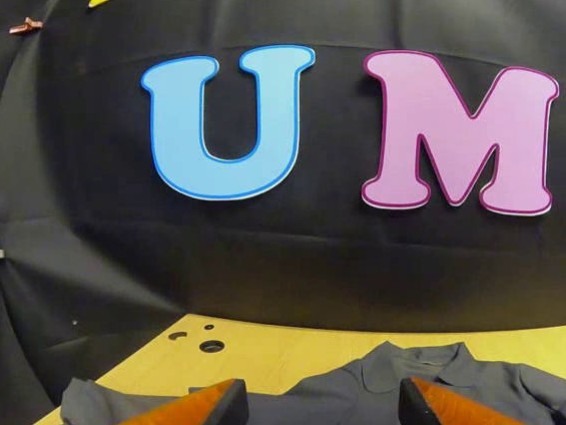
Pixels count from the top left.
estimated depth of point <461, 194> (cm): 49
distance from point <180, 341> to point <217, 92> (cm): 60
estimated 3D distance, point <461, 194> to point <276, 399> (cm): 50
point <87, 201> observed depth (cm): 69
